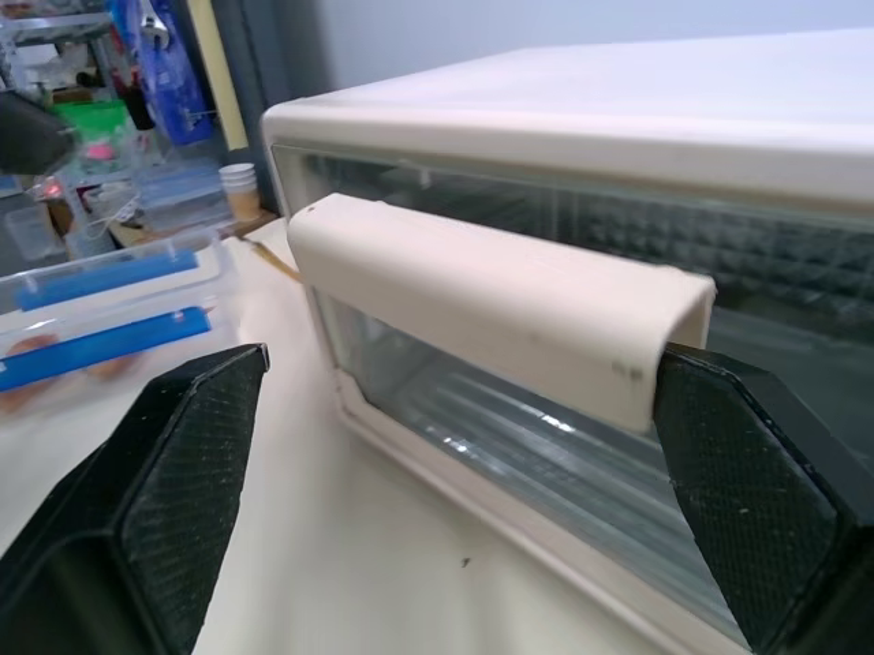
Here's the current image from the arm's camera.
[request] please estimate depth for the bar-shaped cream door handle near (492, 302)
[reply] About 11.6 cm from the camera.
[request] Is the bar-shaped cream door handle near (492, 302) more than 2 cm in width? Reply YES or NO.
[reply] YES
